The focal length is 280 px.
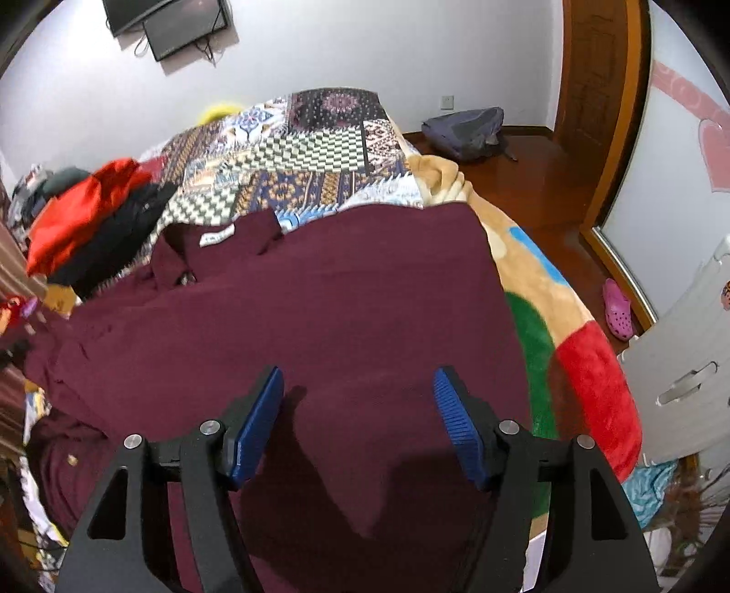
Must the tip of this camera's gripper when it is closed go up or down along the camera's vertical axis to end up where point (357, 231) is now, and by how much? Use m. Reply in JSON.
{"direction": "up", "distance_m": 0.095}

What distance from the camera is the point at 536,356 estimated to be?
0.505 ft

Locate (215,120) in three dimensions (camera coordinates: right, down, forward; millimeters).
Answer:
(-723, -942, 1094)

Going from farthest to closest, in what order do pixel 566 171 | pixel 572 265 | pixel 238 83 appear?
pixel 566 171 > pixel 238 83 > pixel 572 265

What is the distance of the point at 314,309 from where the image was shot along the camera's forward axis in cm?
18.0

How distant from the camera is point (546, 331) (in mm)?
167

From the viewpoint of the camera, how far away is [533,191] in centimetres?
107.8

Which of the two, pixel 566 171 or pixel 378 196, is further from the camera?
pixel 566 171

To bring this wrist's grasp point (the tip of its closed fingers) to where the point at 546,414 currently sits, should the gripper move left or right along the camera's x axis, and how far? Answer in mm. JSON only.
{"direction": "right", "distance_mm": 113}

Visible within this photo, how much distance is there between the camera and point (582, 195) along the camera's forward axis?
1.03 m

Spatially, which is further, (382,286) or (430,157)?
(430,157)

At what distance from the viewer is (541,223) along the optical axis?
0.96 metres

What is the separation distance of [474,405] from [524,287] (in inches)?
6.19

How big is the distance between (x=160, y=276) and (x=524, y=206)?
1.30m

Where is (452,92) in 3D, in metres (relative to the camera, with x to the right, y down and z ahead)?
(0.549, -1.193, 1.197)

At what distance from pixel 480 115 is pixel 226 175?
1.32m

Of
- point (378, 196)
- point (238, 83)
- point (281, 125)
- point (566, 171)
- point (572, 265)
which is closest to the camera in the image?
point (378, 196)

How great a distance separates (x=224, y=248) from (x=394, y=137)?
0.42 m

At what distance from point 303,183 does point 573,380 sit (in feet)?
1.41

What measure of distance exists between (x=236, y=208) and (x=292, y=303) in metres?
0.28

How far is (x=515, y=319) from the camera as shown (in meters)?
0.17

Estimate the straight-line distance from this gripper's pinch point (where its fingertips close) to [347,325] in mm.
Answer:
46

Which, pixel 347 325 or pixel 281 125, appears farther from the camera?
pixel 281 125

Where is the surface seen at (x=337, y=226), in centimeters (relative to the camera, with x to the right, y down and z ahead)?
(-1.7, -7.0, 25.2)

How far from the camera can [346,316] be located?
0.565 ft

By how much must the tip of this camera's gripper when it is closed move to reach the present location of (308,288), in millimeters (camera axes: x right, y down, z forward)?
(-34, -46, 63)

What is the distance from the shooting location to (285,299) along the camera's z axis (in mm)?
190
